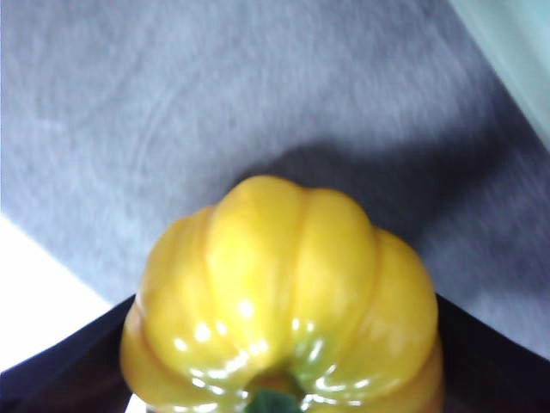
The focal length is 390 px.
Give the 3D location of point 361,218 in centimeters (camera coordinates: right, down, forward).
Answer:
(1.8, 0.3, 8.8)

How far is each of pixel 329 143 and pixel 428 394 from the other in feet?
0.23

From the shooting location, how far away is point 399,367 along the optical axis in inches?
2.98

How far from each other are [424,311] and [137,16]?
0.11 m

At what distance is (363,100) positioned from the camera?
4.33 inches

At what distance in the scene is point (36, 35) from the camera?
0.11 m

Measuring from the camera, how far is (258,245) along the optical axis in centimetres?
7.7

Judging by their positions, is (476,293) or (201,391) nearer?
(201,391)

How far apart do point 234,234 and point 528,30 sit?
0.298 feet

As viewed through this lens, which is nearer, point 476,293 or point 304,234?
point 304,234

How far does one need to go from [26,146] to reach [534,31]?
15.3 cm

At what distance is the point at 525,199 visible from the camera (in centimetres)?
11.6

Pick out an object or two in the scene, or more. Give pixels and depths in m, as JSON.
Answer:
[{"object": "pumpkin", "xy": [284, 302], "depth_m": 0.074}]

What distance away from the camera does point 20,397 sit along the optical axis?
68 millimetres

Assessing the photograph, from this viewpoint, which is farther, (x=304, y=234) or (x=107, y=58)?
(x=107, y=58)

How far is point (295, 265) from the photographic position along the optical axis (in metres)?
0.08

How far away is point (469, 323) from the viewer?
3.70 inches

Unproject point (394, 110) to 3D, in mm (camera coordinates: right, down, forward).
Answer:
(32, -27, 110)
